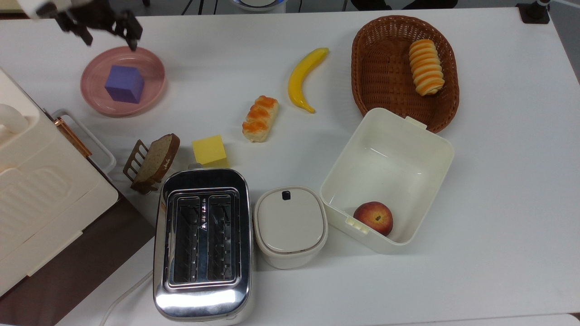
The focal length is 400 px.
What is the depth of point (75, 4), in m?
0.663
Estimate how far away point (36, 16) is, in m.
0.628
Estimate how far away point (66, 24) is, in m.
0.761
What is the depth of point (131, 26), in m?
0.739
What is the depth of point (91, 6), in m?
0.673
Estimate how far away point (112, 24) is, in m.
0.737
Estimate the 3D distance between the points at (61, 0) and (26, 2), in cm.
4.9
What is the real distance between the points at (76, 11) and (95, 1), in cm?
3.5
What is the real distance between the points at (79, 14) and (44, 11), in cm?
5.8
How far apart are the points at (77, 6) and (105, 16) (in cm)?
6.1
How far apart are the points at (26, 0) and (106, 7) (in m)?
0.123
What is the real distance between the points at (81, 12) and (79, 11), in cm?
0.5
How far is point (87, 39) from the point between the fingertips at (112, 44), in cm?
4.5
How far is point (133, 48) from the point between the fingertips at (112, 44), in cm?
5.0
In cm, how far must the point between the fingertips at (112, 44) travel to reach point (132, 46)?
5.1
